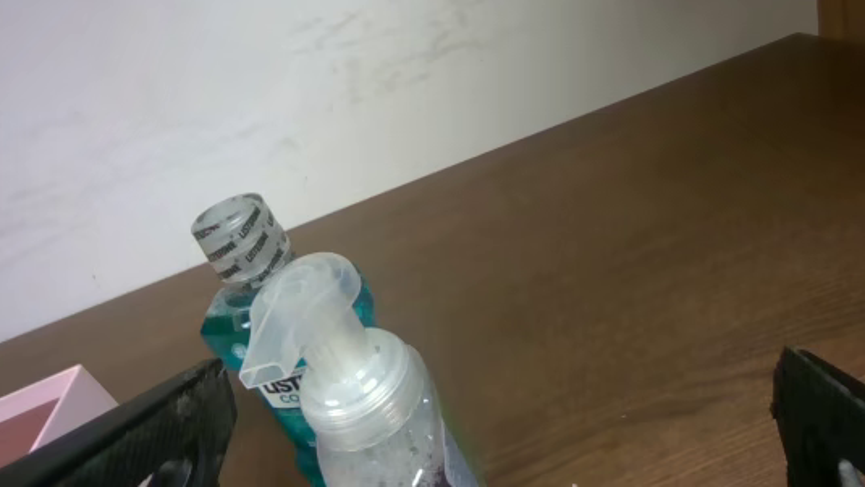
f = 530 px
Along the approach direction, how far is the bottle at pixel (238,233) past the fingertips, in centimeters? Digits only.
11.6
How should I move, left or right, to get my gripper in line with the bottle at pixel (238,233)?
left
